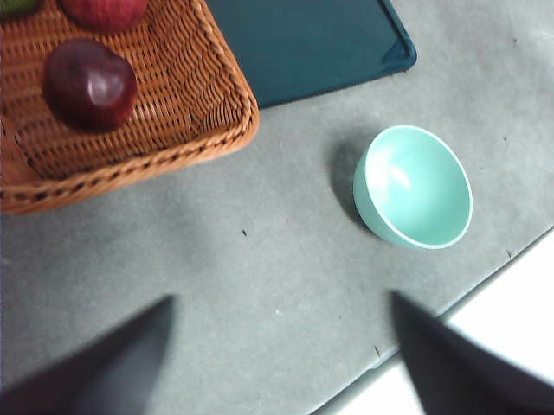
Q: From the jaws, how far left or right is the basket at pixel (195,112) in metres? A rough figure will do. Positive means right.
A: -0.08
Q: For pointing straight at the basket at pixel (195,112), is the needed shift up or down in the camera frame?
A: up
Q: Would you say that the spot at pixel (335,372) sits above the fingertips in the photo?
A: no
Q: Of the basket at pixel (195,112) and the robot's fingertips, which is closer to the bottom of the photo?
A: the robot's fingertips
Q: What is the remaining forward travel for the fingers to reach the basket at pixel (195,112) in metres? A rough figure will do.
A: 0.24
